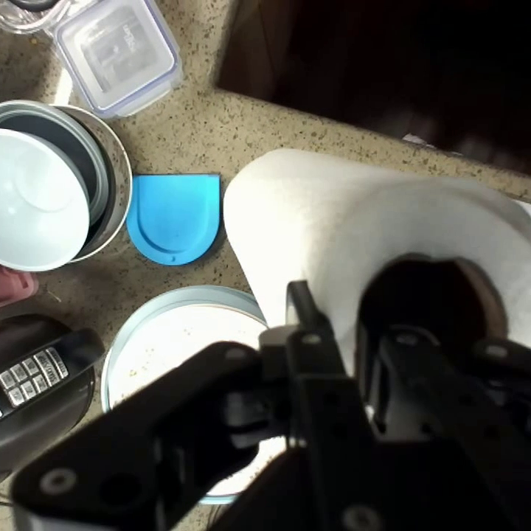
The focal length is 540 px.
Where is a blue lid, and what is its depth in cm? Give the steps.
Location: (175, 200)
Opposite edges: (173, 175), (173, 265)
Size in pixels = 265 - 175 = 90 px
Physical size ≈ 10.2 cm
Depth = focal length · physical size / size in pixels = 540 · 10.2 / 90 = 61.2 cm
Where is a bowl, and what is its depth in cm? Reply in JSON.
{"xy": [11, 179], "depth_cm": 55.9}
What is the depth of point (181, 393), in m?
0.106
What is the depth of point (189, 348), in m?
0.486
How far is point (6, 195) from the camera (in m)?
0.565
